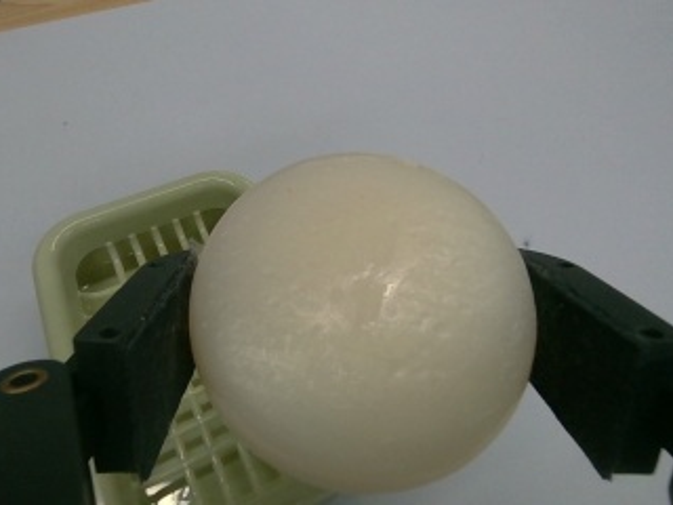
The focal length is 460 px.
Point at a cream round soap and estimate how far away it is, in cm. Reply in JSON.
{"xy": [362, 299], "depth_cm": 7.2}
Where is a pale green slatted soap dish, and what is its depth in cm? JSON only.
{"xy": [108, 238], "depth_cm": 17.3}
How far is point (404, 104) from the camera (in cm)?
25.5
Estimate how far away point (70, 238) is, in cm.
16.5
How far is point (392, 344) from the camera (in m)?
0.070
